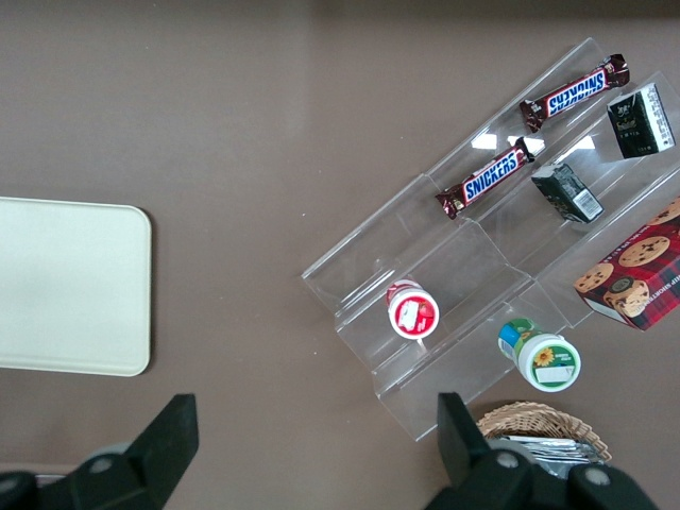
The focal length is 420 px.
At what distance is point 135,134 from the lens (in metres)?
0.60

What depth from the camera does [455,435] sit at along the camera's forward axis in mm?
116

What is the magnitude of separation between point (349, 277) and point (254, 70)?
317 mm

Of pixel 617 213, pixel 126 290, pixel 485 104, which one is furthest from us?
pixel 126 290

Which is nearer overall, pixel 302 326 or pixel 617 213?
pixel 617 213

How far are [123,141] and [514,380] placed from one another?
0.66 meters

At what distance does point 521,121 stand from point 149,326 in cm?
60.5

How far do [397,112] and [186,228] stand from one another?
13.57 inches

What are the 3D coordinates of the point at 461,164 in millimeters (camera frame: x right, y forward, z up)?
(160, 585, 122)

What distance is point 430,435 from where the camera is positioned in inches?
24.35

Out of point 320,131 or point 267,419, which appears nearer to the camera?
point 320,131

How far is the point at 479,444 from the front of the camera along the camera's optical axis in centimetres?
10.7

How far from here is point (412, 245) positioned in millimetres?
602

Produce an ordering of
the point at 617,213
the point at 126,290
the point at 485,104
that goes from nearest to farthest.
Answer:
the point at 617,213 → the point at 485,104 → the point at 126,290

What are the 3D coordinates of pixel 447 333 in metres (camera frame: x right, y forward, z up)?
(0.140, 0.581, -0.112)

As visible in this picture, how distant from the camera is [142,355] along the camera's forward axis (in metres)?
0.64

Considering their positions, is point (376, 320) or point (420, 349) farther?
point (376, 320)

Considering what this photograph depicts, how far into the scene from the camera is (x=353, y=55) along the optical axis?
575 mm

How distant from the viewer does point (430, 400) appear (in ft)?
1.73

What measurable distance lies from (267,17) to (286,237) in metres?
0.30

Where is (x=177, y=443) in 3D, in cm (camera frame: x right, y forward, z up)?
(-5.0, 12.5, -5.7)

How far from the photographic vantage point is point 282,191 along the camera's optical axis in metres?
0.60

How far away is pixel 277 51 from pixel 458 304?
17.07 inches
